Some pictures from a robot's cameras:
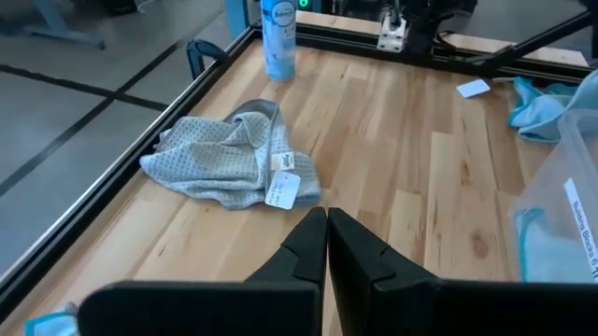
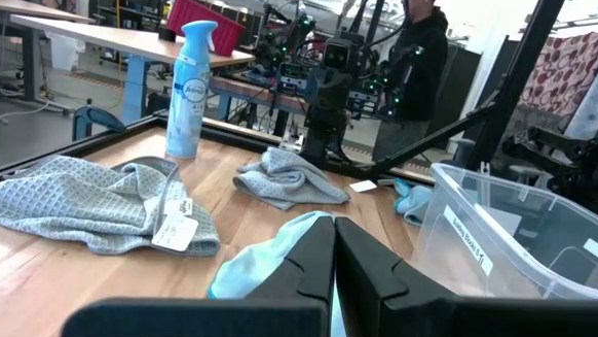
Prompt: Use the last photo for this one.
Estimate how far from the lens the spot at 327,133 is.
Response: 0.749m

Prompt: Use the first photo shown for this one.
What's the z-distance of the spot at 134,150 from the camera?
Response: 0.444m

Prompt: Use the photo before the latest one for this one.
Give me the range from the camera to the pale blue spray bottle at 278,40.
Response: 0.536m

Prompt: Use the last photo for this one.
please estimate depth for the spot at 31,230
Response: 0.338m

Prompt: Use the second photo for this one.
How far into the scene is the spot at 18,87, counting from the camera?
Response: 3.448m

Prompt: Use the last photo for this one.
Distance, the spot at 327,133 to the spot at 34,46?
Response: 3.737m

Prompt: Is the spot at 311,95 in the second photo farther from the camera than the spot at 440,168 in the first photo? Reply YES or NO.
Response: YES

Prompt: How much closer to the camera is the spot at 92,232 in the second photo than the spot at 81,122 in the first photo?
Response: 1.473m

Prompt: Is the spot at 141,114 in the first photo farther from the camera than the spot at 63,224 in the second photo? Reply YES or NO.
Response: YES

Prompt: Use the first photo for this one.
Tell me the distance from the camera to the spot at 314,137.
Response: 0.496m

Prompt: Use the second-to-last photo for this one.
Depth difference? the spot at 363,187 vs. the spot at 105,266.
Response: 0.079m

